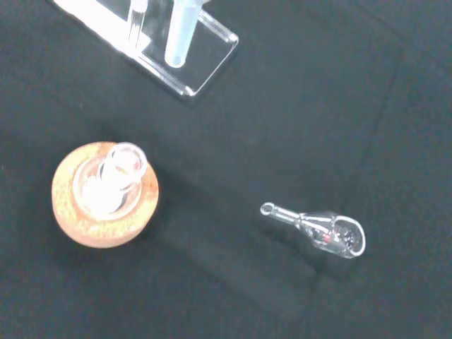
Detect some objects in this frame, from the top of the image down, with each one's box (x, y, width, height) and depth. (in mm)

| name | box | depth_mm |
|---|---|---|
| round wooden stand | [52, 142, 107, 106] | 323 |
| clear glass flask | [73, 143, 75, 77] | 317 |

